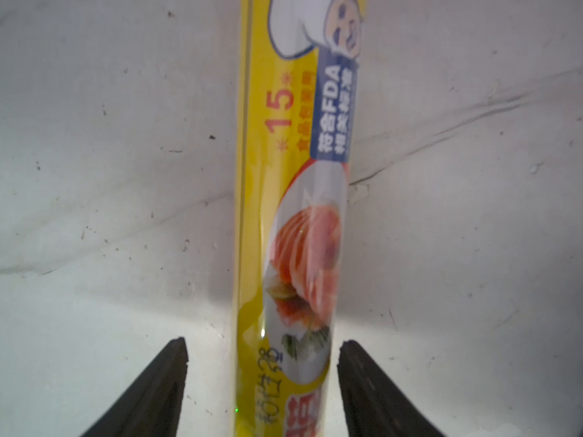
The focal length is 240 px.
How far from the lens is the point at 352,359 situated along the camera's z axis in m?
0.096

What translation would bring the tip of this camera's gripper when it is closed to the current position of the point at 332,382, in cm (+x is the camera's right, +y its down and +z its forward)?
(3.0, 2.9, 3.3)

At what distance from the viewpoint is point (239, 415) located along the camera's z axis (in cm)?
8.9

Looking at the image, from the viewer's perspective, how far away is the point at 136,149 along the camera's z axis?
0.323 feet

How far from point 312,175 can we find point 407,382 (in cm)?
11.9

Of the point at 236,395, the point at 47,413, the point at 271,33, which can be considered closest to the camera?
the point at 271,33

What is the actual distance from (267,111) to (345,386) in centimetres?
9.8

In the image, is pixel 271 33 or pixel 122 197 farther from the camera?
pixel 122 197

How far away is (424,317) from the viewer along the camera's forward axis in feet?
0.410

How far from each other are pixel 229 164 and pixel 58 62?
7.9 centimetres

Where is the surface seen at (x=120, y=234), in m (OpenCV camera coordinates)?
(-0.078, 0.007, 0.104)

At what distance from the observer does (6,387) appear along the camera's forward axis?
111 millimetres

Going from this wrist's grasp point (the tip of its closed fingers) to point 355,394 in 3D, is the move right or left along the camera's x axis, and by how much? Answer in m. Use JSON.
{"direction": "right", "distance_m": 0.033}

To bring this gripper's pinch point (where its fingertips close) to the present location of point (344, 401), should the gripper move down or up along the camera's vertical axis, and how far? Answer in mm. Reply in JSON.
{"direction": "down", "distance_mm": 18}

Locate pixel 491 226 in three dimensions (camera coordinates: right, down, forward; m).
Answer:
(0.088, 0.003, 0.119)

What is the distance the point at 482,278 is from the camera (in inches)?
4.85

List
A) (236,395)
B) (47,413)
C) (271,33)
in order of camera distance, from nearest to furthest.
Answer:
(271,33)
(236,395)
(47,413)

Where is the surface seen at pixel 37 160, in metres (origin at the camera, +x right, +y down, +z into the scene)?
(-0.110, -0.024, 0.095)

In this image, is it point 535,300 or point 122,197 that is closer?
point 122,197

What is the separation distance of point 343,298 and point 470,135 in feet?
0.278

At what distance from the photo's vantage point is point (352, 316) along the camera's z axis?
12.2 cm

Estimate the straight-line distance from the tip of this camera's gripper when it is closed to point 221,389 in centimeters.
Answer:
5.1

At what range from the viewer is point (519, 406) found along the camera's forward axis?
0.456 feet

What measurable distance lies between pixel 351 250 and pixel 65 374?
153 mm

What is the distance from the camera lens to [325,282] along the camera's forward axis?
0.264 ft

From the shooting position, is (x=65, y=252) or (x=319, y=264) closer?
(x=319, y=264)
